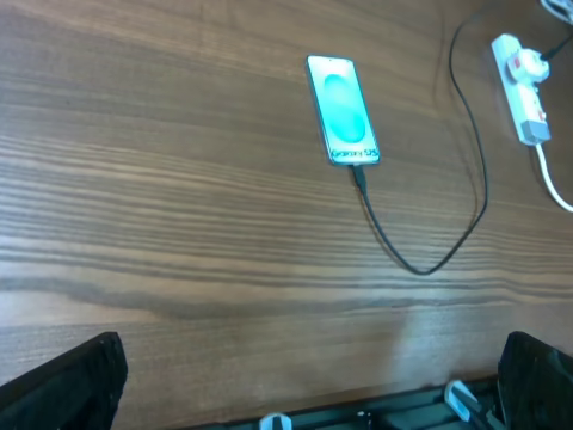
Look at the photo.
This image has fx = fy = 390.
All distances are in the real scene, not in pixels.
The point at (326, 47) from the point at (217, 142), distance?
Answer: approx. 21.5 centimetres
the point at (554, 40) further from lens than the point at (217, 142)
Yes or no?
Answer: yes
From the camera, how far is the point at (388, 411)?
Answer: approx. 36.1 centimetres
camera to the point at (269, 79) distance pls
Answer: approx. 44.7 centimetres
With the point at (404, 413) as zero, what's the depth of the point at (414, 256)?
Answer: approx. 8.4 centimetres
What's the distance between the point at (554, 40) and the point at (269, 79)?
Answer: approx. 70.4 centimetres
